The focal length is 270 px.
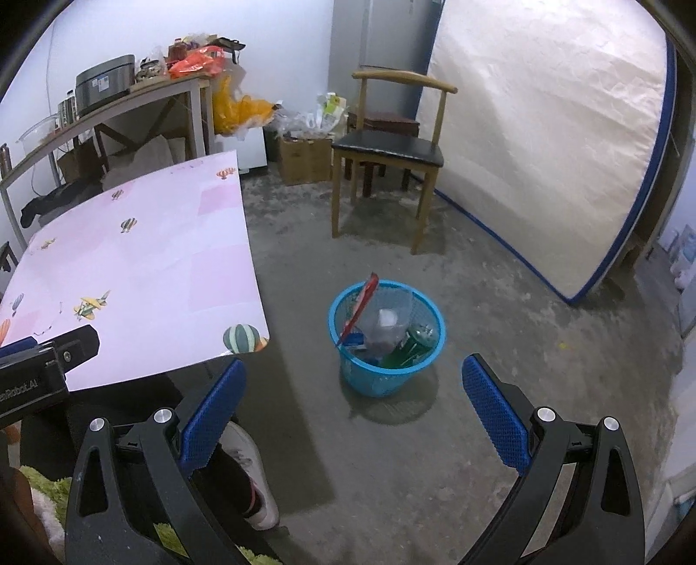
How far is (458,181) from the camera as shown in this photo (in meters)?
1.31

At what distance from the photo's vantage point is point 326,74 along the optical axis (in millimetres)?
1575

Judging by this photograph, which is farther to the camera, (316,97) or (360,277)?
(316,97)

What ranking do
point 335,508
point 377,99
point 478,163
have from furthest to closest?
point 377,99 > point 478,163 > point 335,508

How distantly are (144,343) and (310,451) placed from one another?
0.48m

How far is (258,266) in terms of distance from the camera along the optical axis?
92.2 cm

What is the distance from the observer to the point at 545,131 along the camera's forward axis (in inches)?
30.37

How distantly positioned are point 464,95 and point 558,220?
0.82m

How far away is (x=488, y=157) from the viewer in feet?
3.55

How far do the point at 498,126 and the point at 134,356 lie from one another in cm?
143.7

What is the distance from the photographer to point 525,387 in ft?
2.13

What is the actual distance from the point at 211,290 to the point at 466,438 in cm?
64.5

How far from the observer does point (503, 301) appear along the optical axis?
89.2cm

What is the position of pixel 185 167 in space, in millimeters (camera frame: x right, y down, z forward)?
(-376, -265, 459)

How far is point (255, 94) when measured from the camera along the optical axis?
1507 mm

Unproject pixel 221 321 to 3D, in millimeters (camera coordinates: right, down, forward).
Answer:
(-113, 28, 203)

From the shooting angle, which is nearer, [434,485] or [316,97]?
[434,485]
